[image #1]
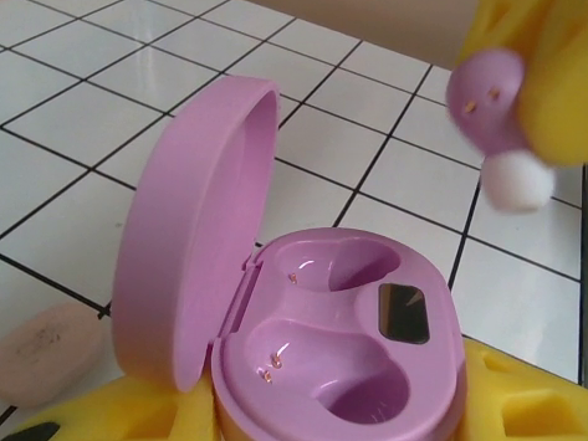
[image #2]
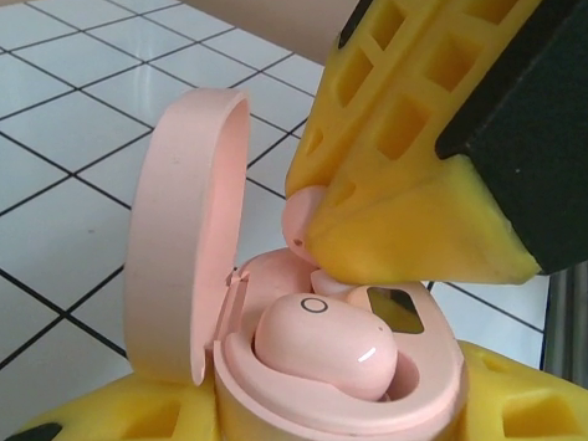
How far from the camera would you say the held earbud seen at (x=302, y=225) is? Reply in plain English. The depth is 0.10 meters.
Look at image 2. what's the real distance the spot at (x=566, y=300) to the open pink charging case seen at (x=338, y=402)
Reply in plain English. 0.44 meters
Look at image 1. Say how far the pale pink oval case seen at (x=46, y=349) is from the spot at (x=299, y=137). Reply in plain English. The distance is about 0.29 meters.
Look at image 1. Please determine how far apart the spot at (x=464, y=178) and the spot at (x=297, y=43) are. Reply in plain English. It's about 0.29 meters.
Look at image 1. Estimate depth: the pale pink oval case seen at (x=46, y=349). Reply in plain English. I'd say 0.27 meters.
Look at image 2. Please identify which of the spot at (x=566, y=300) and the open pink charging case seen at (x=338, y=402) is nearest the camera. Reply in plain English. The open pink charging case seen at (x=338, y=402) is closest.
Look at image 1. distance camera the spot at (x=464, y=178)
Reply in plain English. 0.47 meters or so.
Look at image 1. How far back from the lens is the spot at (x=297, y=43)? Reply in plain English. It's roughly 0.62 meters from the lens.
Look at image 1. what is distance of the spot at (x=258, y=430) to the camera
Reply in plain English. About 0.07 meters.
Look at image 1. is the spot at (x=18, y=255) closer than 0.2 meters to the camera Nope
